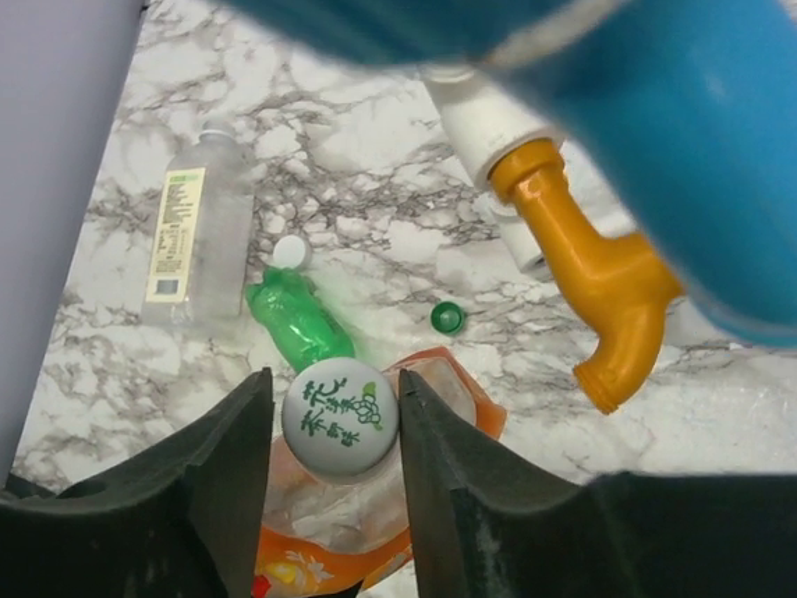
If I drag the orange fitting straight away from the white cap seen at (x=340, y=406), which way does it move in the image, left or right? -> right
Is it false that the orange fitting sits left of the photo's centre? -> yes
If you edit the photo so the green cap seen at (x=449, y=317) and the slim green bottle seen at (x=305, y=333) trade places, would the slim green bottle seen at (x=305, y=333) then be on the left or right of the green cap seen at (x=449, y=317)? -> right
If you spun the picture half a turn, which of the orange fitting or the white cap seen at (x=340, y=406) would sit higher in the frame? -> the white cap
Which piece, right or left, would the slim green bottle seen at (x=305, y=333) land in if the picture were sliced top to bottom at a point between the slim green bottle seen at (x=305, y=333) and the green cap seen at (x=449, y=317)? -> left
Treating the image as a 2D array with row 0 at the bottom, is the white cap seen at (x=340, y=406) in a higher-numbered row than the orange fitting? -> no
